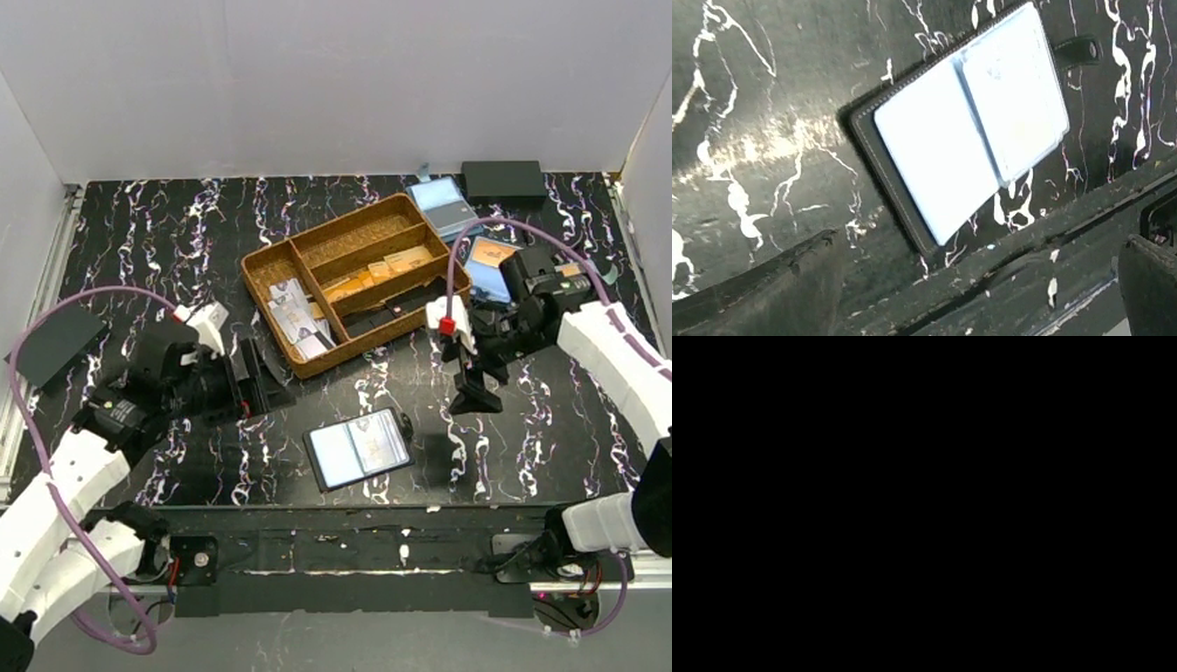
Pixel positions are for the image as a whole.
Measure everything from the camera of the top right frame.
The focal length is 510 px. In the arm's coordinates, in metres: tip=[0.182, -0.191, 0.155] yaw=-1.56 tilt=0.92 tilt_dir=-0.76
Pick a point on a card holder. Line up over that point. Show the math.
Card holder: pixel (937, 137)
Spot straight below the gripper: (788, 161)
Offset right in the picture: about 0.084 m
Offset up in the picture: about 0.003 m
Picture right, in the arm's axes = (cos(yaw), sin(yaw)) = (cos(-1.56), sin(-1.56)) = (0.011, -1.000)
Picture up, in the arm's axes = (-sin(yaw), cos(yaw)) = (1.000, 0.011)
Move = offset right * picture right + offset up * picture up = 0.084 * (0.011, -1.000) + 0.003 * (1.000, 0.011) = (0.004, -0.084) m
Target = tip + move = (0.182, -0.191) + (0.004, -0.084) = (0.186, -0.275) m
Length of the move = sqrt(0.004^2 + (-0.084)^2) = 0.084 m
Already lined up (within 0.02 m)? 0.084 >= 0.02, so no
